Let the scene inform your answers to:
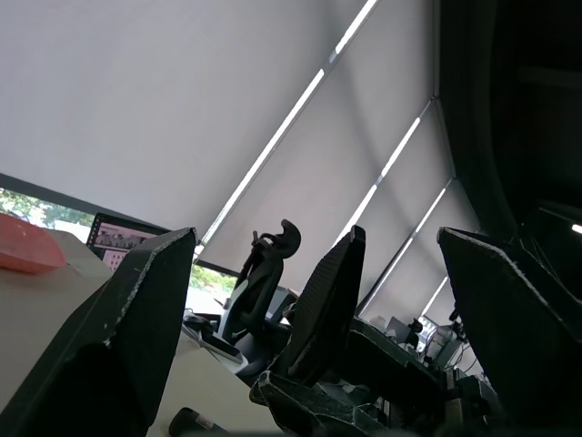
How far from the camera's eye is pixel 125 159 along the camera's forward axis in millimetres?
1054

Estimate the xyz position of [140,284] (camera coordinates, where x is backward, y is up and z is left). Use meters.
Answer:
(-0.068, -0.012, 0.028)

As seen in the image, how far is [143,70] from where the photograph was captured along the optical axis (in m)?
0.953

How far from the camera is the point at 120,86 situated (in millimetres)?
926

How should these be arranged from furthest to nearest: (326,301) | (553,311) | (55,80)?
1. (55,80)
2. (326,301)
3. (553,311)

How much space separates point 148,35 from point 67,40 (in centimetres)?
20.2

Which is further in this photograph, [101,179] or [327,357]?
[101,179]

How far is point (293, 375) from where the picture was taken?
0.120 m

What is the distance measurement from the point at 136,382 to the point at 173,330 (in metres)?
0.018

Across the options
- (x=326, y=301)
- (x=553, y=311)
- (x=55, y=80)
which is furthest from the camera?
(x=55, y=80)

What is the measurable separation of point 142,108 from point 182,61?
18.0 centimetres

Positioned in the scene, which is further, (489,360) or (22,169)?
(22,169)

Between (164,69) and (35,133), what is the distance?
371mm

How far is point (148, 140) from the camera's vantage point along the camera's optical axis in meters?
1.085

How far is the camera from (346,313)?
4.55 inches

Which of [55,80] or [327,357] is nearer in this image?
[327,357]

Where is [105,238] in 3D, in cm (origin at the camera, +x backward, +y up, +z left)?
(-89.6, -4.9, 46.3)

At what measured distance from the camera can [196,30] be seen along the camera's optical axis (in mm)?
1008

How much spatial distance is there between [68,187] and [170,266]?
1.019 metres

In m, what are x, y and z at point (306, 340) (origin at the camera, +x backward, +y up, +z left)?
(-0.119, -0.041, -0.006)

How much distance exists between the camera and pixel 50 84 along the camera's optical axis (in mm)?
789

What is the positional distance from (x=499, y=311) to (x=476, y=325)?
12mm

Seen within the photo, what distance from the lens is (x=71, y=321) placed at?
0.206ft
